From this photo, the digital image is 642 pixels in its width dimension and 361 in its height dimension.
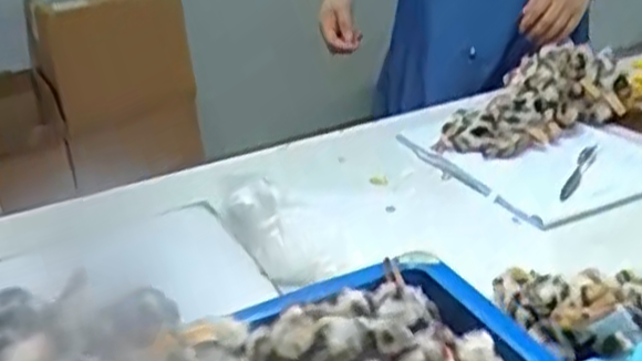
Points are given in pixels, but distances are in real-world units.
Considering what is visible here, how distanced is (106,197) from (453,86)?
66.9cm

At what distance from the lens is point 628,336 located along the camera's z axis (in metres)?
0.646

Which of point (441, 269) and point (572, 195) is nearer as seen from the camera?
point (441, 269)

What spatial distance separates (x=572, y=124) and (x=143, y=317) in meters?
0.777

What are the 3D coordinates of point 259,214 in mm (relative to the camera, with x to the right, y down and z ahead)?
(-62, 34, 833)

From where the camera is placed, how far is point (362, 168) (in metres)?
1.031

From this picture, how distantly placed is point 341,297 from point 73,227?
62.3 centimetres

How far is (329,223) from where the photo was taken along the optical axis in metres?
0.866

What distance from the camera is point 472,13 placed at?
4.586 ft

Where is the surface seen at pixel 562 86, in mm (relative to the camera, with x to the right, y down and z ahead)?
(309, -120, 1074)

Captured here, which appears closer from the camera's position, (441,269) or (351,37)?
(441,269)

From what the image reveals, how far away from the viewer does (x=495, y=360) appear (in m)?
0.468

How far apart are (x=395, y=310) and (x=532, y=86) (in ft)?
2.159

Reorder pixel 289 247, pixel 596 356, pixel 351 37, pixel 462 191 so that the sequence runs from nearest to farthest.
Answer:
pixel 596 356
pixel 289 247
pixel 462 191
pixel 351 37

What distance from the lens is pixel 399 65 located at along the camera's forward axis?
1513 mm

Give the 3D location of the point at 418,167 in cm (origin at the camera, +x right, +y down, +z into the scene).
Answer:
(12.1, -1.6, 102.8)

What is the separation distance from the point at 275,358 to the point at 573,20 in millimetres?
978

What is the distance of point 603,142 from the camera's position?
1019 mm

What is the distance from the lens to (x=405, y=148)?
106.6 cm

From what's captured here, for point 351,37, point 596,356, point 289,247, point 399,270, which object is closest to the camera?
point 399,270

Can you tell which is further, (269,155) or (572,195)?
(269,155)

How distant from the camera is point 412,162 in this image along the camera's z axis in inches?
40.78

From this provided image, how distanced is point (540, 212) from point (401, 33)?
0.663 m
